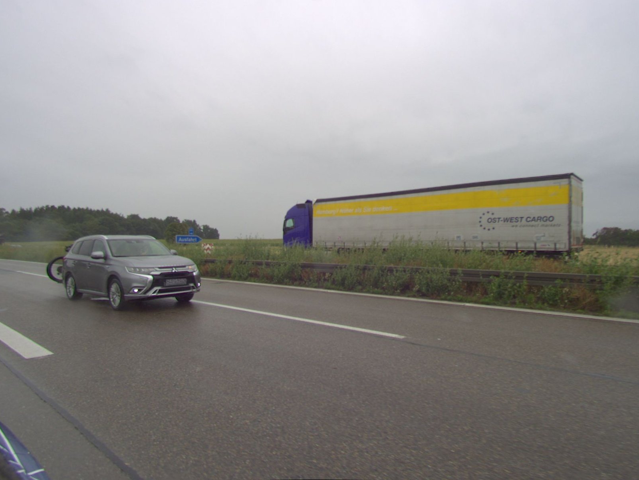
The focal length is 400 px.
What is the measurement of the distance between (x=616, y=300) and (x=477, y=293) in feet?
8.97

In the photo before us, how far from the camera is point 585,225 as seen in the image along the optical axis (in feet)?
49.2

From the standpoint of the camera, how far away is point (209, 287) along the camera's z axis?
1347cm

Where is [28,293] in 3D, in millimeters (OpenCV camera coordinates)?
(-8618, 1547, 11787)

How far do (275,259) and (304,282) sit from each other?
7.96 feet

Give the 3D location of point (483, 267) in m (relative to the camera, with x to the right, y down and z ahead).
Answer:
(4.20, 0.67, 10.24)

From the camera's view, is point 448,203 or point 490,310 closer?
point 490,310

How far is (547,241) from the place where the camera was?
15.8 meters

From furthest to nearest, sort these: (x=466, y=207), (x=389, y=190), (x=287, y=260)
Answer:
(x=389, y=190) → (x=466, y=207) → (x=287, y=260)

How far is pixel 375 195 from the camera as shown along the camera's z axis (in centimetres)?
2082

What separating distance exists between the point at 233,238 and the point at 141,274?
8279mm

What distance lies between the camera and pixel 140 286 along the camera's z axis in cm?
1051

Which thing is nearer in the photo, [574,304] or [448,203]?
[574,304]

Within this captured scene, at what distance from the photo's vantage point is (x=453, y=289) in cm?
995

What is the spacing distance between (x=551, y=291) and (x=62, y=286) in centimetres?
1194

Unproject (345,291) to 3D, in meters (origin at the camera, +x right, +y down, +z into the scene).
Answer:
(0.78, 1.47, 11.90)

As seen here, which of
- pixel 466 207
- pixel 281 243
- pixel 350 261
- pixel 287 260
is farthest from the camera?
pixel 466 207

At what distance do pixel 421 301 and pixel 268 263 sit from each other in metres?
6.76

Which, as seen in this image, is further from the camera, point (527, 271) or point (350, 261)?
point (350, 261)

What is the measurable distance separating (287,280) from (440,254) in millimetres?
5489

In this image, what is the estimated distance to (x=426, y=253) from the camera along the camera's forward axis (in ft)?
37.7

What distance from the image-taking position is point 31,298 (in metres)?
10.9

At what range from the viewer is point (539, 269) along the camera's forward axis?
940 centimetres
